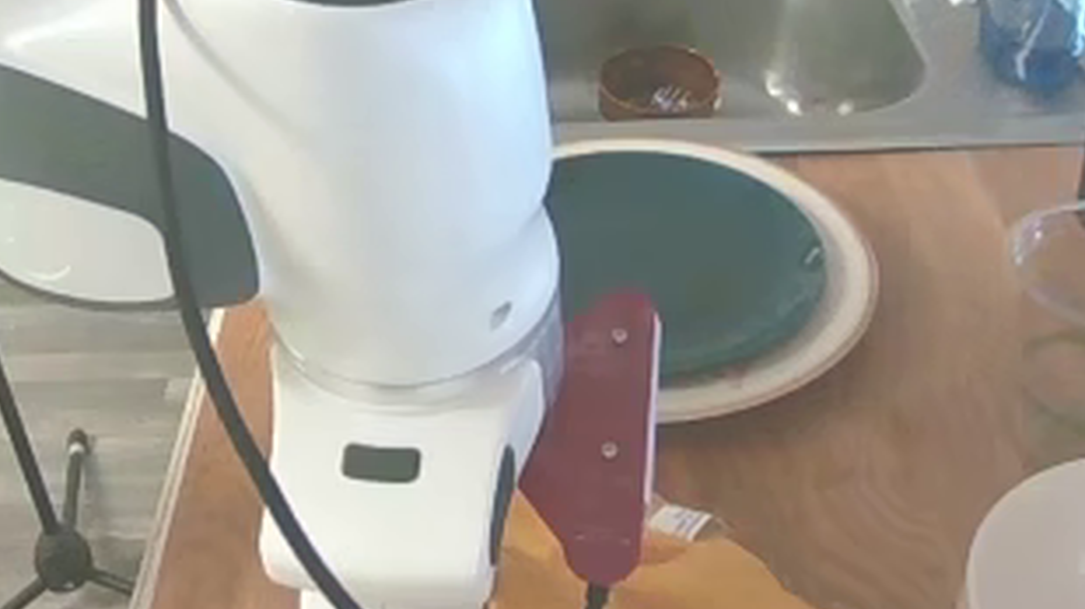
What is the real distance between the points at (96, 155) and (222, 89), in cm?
3.8
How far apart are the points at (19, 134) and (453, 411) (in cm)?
14.1
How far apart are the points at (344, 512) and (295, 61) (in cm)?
13.6
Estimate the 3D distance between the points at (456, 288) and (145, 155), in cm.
8.9
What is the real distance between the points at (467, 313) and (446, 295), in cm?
1.1
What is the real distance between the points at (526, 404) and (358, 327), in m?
0.06
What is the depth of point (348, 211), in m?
0.34
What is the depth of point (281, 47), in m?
0.31
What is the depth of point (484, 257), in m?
0.35
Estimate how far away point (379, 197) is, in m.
0.33
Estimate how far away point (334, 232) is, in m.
0.34
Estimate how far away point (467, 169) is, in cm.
33.0
